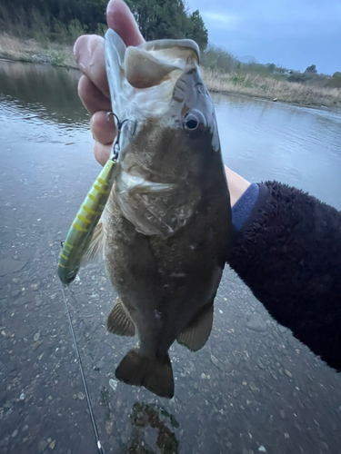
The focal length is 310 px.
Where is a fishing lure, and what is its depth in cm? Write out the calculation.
Position in the image: (87, 216)
Edges: (62, 281), (125, 120)
Size in pixels = √((125 − 62)² + (281 − 120)²) = 173 px
True size ≈ 11.5 cm
Depth = focal length × true size / size in pixels = 310 × 11.5 / 173 = 20.6 cm
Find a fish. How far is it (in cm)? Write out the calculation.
Position in the image: (163, 206)
Edges: (163, 40), (165, 397)
Size in pixels = √((165 − 163)² + (397 − 40)²) = 357 px
True size ≈ 27.0 cm
Depth = focal length × true size / size in pixels = 310 × 27.0 / 357 = 23.4 cm
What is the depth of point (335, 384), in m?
0.325
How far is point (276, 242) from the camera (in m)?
0.270
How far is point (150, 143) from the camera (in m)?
0.225
